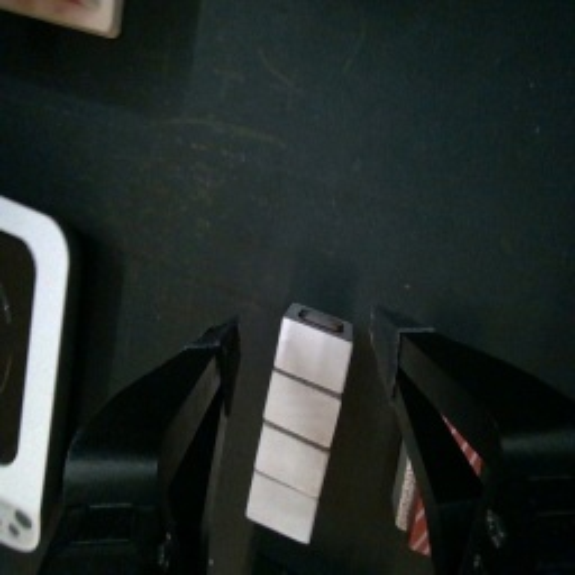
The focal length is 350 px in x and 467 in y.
camera depth of the point at (454,171): 0.187 m
camera depth of the point at (39,43): 0.222 m
camera depth of the point at (52,472): 0.235 m
camera depth of the point at (313,362): 0.176 m
camera depth of the point at (326,196): 0.200 m
camera depth of the point at (308,340): 0.176 m
